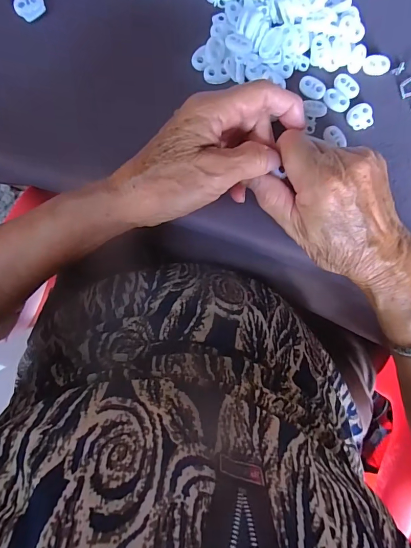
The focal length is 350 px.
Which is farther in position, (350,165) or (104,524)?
(350,165)

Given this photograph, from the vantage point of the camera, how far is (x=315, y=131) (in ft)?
0.958

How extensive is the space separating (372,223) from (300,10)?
0.604ft

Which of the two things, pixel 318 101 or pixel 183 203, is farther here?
pixel 318 101

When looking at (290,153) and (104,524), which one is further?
(290,153)

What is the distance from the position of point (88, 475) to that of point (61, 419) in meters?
0.037

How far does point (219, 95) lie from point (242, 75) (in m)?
0.090

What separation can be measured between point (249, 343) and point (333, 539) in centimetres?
12.4

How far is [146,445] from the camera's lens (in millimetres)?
178

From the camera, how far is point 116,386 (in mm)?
213

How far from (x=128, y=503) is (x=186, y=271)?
0.200 m

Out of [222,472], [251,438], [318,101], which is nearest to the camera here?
[222,472]

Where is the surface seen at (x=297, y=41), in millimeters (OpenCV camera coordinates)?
(73, -185, 277)

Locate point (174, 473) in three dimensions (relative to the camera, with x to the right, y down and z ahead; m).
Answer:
(-0.015, 0.096, 0.173)

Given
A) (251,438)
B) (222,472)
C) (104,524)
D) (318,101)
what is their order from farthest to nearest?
(318,101) → (251,438) → (222,472) → (104,524)

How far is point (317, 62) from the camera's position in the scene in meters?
0.290

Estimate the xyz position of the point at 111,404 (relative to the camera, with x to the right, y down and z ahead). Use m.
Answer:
(-0.052, 0.071, 0.197)

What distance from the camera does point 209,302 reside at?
0.947ft

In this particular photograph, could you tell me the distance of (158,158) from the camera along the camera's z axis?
0.208 metres

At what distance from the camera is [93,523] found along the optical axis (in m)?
0.146

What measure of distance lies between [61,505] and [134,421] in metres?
0.051

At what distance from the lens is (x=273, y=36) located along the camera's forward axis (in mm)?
276

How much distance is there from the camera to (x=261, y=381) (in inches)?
9.92
